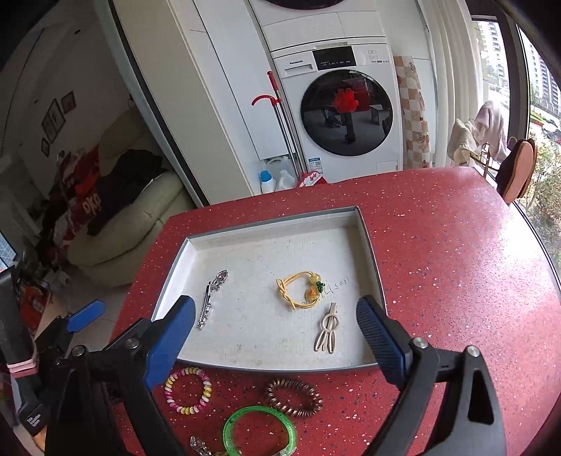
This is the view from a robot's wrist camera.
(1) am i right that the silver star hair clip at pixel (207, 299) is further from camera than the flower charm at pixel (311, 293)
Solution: yes
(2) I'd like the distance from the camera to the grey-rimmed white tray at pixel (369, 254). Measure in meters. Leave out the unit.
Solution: 0.238
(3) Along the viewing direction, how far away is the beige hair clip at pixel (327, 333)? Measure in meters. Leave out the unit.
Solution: 0.208
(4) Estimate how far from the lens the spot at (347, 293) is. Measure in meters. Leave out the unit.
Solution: 0.237
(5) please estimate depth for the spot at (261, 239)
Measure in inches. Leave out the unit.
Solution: 13.6
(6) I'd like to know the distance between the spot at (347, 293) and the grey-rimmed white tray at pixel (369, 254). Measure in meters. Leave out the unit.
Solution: 0.052
